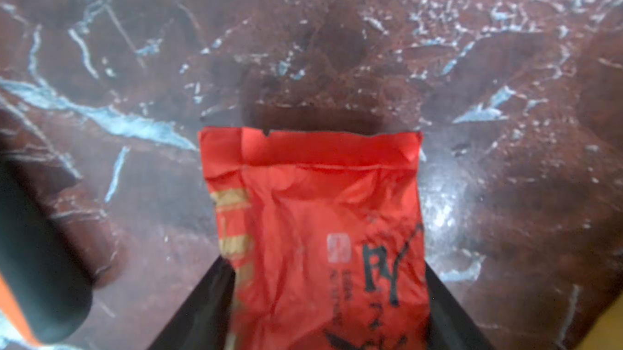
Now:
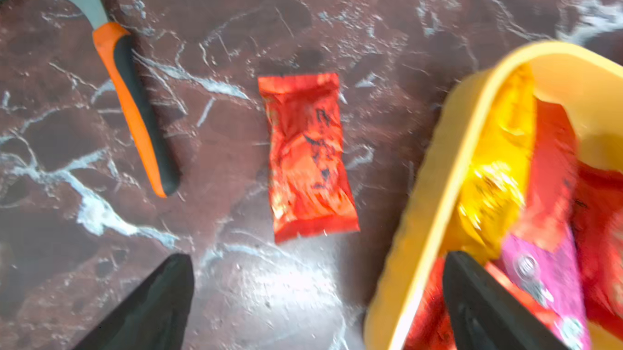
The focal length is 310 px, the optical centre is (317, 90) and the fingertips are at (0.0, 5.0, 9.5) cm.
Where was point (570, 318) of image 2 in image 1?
out of view
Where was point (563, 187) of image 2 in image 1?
out of view
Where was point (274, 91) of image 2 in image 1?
[241, 169]
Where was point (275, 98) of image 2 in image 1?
[246, 186]
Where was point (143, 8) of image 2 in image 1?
out of view
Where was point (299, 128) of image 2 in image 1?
[311, 303]
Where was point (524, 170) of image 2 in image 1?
out of view
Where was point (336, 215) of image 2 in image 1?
out of view
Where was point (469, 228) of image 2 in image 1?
out of view
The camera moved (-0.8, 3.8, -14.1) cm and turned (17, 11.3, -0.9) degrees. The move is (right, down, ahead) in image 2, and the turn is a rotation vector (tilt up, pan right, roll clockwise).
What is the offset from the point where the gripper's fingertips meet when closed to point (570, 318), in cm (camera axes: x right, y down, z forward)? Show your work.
In image 1: out of view, so can't triangulate
Depth by eye ≈ 19.6 cm
Right of the camera ≈ 16.1 cm
Down from the camera ≈ 13.6 cm
From the fingertips = (right, down, depth) − fingertips = (16.1, 13.6, 19.6) − (0.0, 5.0, 9.5) = (16.1, 8.6, 10.1) cm
Between the fingers? no
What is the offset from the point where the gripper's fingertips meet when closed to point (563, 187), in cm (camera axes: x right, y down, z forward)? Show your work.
In image 1: out of view, so can't triangulate
Depth by eye ≈ 19.8 cm
Right of the camera ≈ 15.8 cm
Down from the camera ≈ 5.8 cm
From the fingertips = (right, down, depth) − fingertips = (15.8, 5.8, 19.8) − (0.0, 5.0, 9.5) = (15.8, 0.8, 10.3) cm
Between the fingers? no
